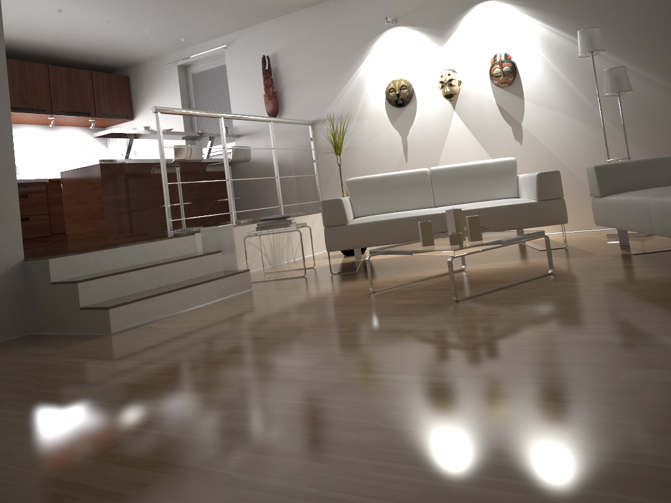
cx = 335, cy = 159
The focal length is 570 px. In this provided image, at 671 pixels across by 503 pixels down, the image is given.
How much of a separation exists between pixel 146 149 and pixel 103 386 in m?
6.25

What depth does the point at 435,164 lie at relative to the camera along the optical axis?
585 centimetres

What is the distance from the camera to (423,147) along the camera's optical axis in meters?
5.91

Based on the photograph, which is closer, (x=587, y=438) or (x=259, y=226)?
(x=587, y=438)

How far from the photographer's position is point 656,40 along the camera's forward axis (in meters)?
4.84

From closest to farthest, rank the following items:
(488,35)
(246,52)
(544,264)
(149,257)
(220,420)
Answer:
1. (220,420)
2. (544,264)
3. (149,257)
4. (488,35)
5. (246,52)

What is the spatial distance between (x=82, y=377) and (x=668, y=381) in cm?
205

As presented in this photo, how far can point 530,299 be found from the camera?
2656mm

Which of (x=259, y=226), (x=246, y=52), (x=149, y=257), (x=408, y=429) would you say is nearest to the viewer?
(x=408, y=429)

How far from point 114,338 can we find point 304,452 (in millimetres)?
2003

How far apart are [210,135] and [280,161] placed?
871 mm

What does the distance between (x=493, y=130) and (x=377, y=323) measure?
341 cm

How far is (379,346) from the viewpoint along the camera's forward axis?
86.1 inches

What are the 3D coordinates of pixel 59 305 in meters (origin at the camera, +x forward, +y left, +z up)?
(3.34, 1.61, -0.85)

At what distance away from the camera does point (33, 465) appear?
1465 mm

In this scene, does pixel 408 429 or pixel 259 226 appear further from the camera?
pixel 259 226

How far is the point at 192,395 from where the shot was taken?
1877mm

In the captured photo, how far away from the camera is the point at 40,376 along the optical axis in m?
2.38

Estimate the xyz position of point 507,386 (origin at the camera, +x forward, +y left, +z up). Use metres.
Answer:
(1.59, -0.48, -0.63)

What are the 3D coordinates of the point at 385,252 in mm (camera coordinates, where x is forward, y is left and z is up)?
(3289, -287, -532)

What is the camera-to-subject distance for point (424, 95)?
19.4 ft

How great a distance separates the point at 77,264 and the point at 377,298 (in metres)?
1.87

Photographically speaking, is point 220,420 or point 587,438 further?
point 220,420
